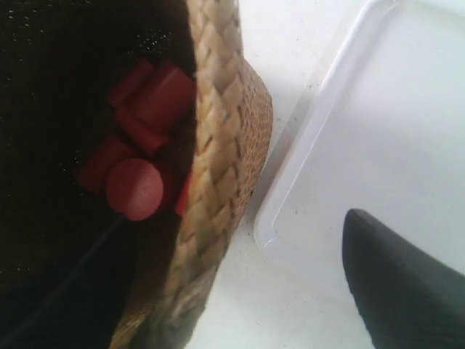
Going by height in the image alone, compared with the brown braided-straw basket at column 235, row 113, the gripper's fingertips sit lower.
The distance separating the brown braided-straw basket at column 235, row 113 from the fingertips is 51 mm.
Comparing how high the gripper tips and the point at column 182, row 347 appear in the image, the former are higher.
